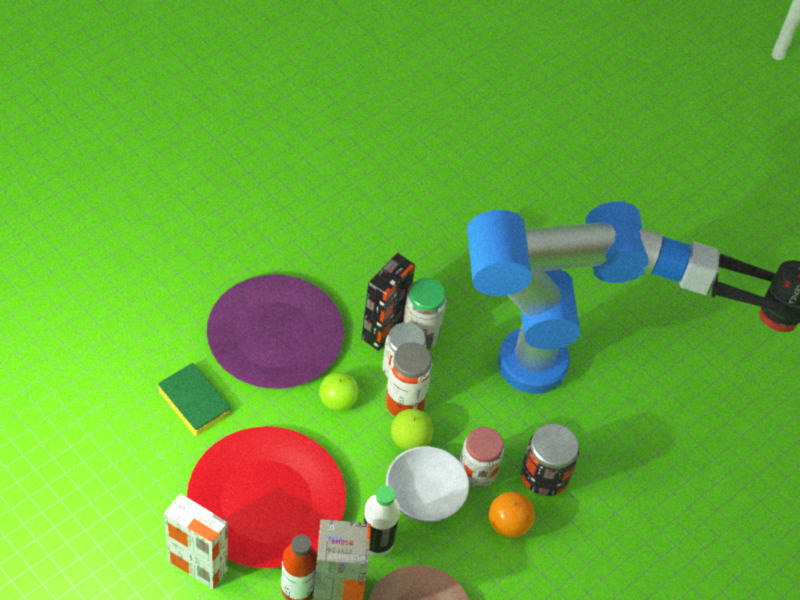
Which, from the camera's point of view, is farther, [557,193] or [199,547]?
[557,193]

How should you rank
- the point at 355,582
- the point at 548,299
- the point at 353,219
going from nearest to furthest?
the point at 355,582 → the point at 548,299 → the point at 353,219

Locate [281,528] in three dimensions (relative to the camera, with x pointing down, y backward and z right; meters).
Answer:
(0.379, -2.629, -0.197)

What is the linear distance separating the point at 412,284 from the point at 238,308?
33.1cm

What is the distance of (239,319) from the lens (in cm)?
285.5

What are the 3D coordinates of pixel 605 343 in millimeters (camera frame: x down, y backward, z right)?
(80, -2900, 376)

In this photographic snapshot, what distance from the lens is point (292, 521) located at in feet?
8.654

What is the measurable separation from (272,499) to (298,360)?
279 mm

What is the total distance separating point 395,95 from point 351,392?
74.2cm

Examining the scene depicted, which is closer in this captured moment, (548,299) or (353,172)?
(548,299)

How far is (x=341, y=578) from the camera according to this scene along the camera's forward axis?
8.021ft

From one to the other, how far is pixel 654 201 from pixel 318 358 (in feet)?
2.506

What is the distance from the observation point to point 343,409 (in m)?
2.744

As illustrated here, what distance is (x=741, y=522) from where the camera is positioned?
2715 millimetres

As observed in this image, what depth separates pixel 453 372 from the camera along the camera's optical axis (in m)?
2.836

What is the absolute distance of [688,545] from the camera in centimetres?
268.2

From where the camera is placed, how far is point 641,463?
9.068 feet

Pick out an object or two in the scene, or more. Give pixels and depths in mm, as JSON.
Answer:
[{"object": "bowl", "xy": [428, 483], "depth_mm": 2700}, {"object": "plate", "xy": [268, 491], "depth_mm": 2665}]
